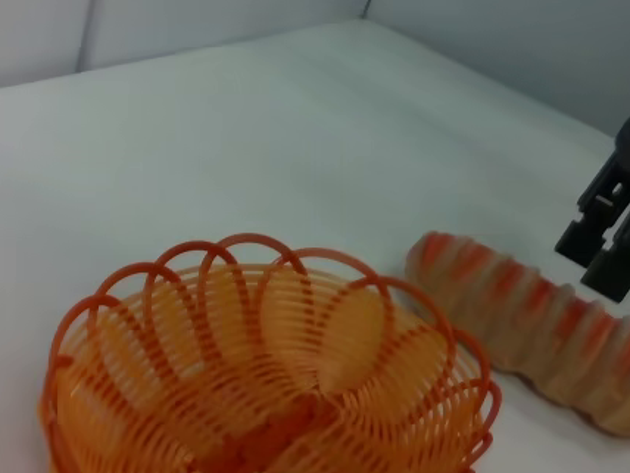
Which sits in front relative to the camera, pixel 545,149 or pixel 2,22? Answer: Pixel 2,22.
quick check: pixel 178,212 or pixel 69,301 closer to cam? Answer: Pixel 69,301.
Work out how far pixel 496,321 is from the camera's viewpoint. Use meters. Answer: Approx. 0.406 meters.
